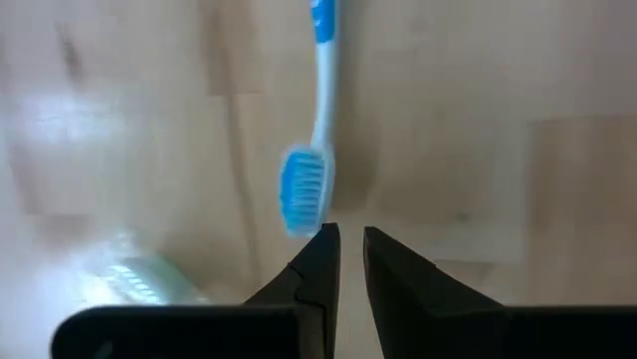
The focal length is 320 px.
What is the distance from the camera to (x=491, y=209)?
106 millimetres

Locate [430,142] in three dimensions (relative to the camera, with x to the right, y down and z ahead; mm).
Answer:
(36, -13, 105)

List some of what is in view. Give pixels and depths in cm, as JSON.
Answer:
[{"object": "white-blue toothbrush", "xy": [316, 130], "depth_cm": 11.1}]

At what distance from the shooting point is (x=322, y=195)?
105mm

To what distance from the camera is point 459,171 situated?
0.347 ft

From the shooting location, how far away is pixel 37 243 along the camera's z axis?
0.157m

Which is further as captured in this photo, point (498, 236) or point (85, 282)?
point (85, 282)

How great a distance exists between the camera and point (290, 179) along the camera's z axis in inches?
4.06

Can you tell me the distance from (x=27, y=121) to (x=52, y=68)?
0.029m

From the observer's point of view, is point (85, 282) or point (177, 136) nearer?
point (177, 136)

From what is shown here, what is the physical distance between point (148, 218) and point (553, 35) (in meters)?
0.159

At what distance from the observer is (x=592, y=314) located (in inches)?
1.38

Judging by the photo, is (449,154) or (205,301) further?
(205,301)

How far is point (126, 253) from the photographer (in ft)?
0.478

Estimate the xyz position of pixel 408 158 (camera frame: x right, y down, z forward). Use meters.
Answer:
(0.029, -0.008, 0.108)

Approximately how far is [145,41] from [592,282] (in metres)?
0.177

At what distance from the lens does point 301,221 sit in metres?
0.105
